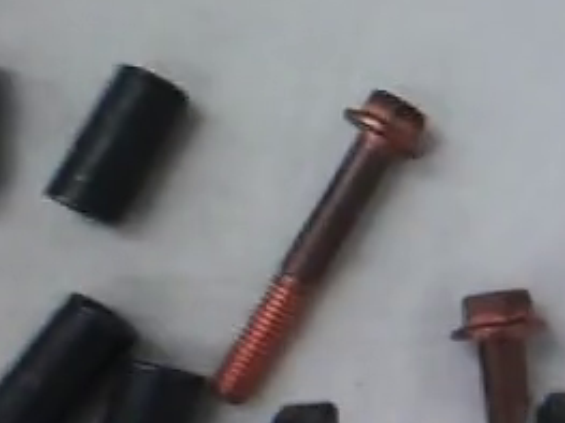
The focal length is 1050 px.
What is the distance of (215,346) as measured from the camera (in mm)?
267

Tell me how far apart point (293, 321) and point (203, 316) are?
0.024 meters

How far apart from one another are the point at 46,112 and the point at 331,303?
4.13 inches

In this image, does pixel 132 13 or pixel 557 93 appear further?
pixel 132 13

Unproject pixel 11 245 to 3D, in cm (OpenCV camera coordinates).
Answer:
(-7.1, 0.9, 29.5)

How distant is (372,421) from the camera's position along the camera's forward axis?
249mm

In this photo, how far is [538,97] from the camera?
0.885 feet

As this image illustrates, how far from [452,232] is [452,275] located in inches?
0.45

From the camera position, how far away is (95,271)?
11.20 inches

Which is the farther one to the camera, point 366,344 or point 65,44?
point 65,44

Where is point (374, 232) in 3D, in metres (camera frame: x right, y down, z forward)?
(0.023, 0.006, 0.267)

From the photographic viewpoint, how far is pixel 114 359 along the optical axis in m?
0.271

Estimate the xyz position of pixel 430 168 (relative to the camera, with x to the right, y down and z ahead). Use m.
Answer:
(0.038, -0.011, 0.270)

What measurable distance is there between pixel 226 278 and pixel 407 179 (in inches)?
2.07

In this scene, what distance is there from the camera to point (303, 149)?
28.3cm

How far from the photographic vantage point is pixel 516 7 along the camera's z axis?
0.283 meters

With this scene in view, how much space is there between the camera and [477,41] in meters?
0.282

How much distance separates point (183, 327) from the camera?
27.1 centimetres

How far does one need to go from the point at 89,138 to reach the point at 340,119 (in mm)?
65

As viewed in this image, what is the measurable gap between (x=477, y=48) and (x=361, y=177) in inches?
1.98

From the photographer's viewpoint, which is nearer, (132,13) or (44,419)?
(44,419)
